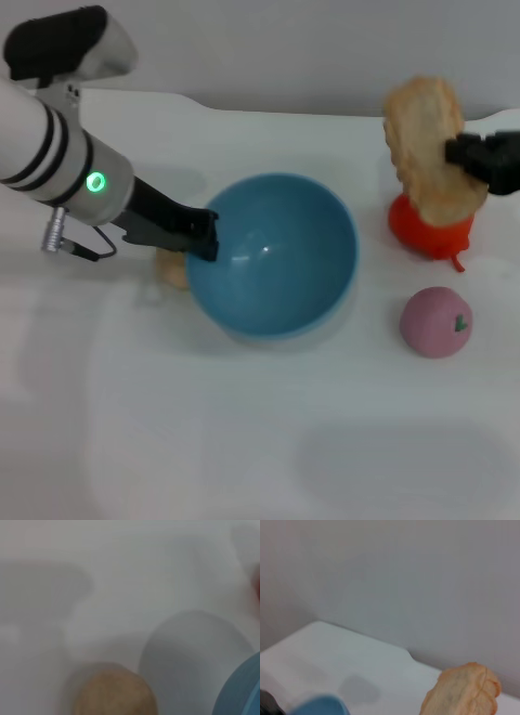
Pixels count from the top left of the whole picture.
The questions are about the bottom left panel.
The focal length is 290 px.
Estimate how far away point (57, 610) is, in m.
0.240
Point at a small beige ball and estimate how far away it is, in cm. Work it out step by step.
Pixel: (111, 691)
Opposite edges: (79, 691), (151, 691)
Size in the image = 151 − 79 = 72 px
Real size ≈ 5.2 cm
Distance from the camera = focal length × real size ÷ size in the image = 290 × 5.2 ÷ 72 = 20.9 cm
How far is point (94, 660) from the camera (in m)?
0.238
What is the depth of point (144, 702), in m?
0.197
